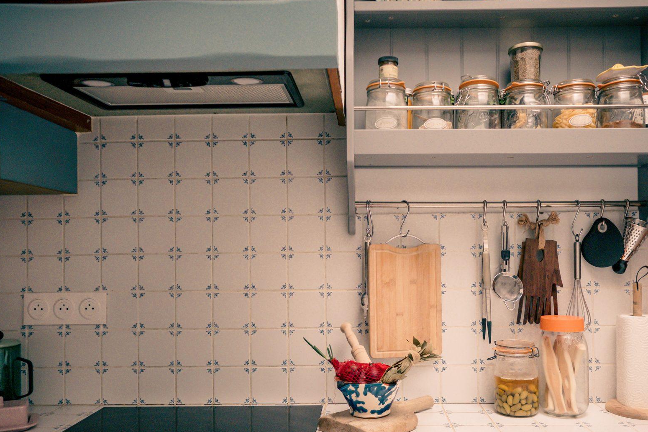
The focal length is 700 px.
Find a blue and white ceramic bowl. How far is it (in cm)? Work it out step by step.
Position in the image: (368, 398)
Opposite edges: (341, 393), (393, 400)
Size in the image = √((393 - 341)² + (400 - 393)²) = 52 px
Real size ≈ 11.8 cm
Depth = focal length × real size / size in the image = 700 × 11.8 / 52 = 158.8 cm
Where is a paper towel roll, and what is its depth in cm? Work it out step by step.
Position in the image: (637, 361)
Opposite edges: (637, 316), (637, 407)
Size in the image = 407 - 316 = 91 px
Real size ≈ 21.9 cm
Depth = focal length × real size / size in the image = 700 × 21.9 / 91 = 168.5 cm
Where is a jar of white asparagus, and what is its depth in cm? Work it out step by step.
Position in the image: (564, 365)
Opposite edges: (561, 315), (567, 416)
Size in the image = √((567 - 561)² + (416 - 315)²) = 101 px
Real size ≈ 23.7 cm
Depth = focal length × real size / size in the image = 700 × 23.7 / 101 = 164.3 cm
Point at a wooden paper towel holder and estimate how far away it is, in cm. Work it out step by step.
Position in the image: (630, 410)
Opposite edges: (635, 283), (640, 418)
Size in the image = √((640 - 635)² + (418 - 283)²) = 135 px
Real size ≈ 32.1 cm
Depth = focal length × real size / size in the image = 700 × 32.1 / 135 = 166.4 cm
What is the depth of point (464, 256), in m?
1.802
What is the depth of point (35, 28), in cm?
133.2
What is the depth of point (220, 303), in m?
1.814
